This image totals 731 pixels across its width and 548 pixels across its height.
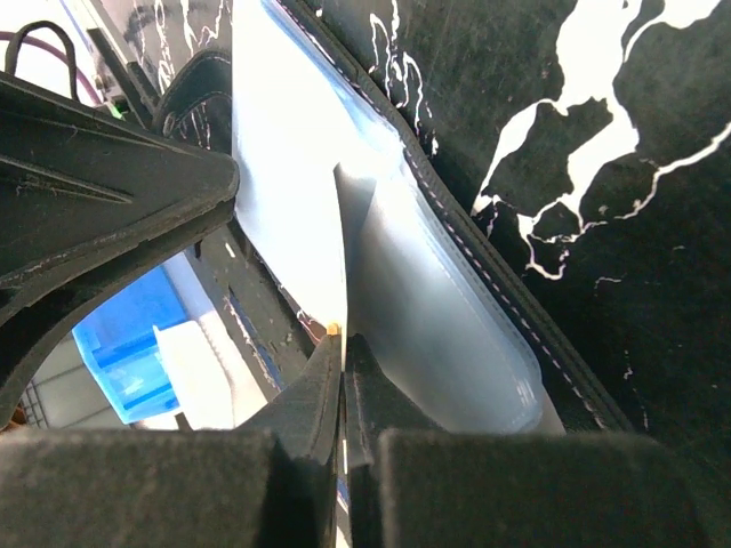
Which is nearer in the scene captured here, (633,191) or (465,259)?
(633,191)

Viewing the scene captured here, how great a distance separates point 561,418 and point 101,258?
0.440 feet

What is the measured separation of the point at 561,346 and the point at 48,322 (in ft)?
0.54

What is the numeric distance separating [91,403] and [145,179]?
2.18m

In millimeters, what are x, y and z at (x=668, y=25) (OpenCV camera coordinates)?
(38, -31, 64)

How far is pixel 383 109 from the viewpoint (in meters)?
0.11

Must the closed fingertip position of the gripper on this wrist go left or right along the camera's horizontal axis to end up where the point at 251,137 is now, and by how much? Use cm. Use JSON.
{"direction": "left", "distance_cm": 3.1}

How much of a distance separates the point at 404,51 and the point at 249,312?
242 mm

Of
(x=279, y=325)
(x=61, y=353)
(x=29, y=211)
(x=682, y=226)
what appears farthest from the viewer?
(x=61, y=353)

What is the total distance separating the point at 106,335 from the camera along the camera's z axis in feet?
1.67

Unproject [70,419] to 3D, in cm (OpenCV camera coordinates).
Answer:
(-118.1, 58.2, 192.5)

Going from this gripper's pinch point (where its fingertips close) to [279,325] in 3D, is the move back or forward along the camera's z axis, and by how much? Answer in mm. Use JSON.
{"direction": "forward", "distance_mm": 130}

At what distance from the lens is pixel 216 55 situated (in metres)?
0.19

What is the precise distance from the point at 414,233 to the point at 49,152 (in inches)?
4.57

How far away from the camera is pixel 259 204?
176mm

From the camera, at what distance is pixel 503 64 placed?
0.09 m

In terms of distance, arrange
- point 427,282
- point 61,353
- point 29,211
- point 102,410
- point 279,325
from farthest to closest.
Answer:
point 61,353 > point 102,410 > point 279,325 > point 29,211 > point 427,282

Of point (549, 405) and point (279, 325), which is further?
point (279, 325)

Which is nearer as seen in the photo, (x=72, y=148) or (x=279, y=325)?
(x=72, y=148)

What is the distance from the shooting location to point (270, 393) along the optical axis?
0.33m

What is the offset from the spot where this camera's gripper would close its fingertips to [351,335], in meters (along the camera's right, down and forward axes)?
(0.002, -0.002, 0.000)

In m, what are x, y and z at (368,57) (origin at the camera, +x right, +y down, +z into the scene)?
(0.001, -0.050, 0.115)

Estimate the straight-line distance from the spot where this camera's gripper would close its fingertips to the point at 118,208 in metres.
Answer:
0.08

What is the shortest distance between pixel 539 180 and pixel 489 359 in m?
0.04

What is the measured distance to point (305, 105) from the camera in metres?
0.13

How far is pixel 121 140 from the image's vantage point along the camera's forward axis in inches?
6.15

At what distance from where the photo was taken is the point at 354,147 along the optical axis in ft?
0.39
